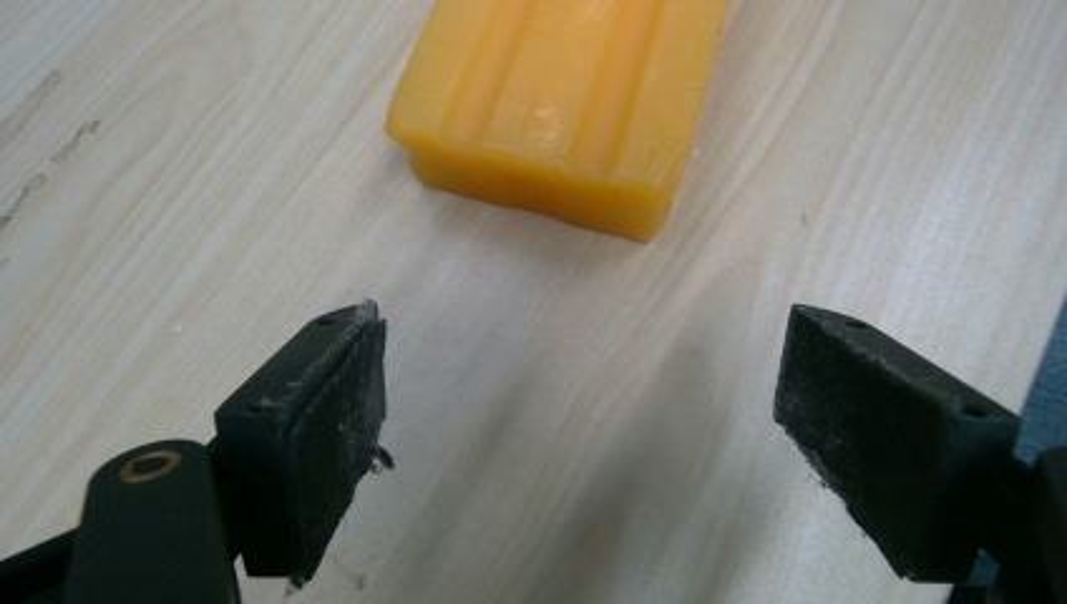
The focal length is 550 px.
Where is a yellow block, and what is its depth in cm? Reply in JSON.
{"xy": [549, 96], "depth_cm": 12.7}
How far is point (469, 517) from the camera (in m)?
0.132
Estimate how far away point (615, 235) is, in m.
0.146
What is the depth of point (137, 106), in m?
0.174
